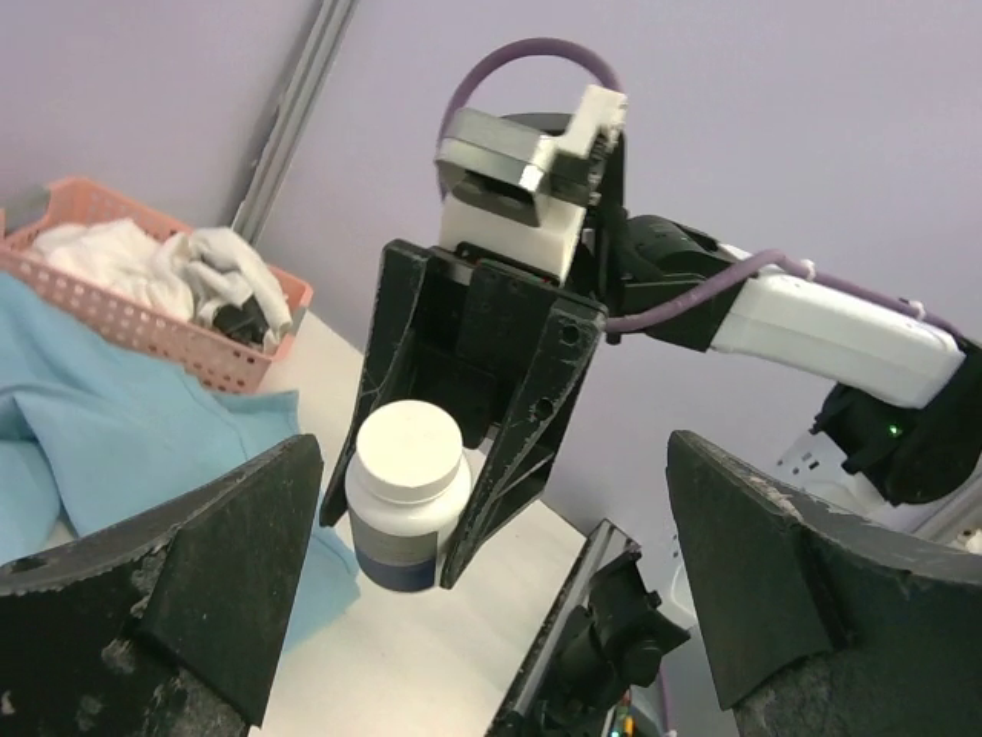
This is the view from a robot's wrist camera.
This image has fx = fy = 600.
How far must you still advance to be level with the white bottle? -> 2.4 cm
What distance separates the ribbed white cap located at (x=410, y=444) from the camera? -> 21.8 cm
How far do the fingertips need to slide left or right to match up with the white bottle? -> left by 3.0 cm
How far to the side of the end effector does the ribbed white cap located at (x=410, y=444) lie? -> left by 3.0 cm
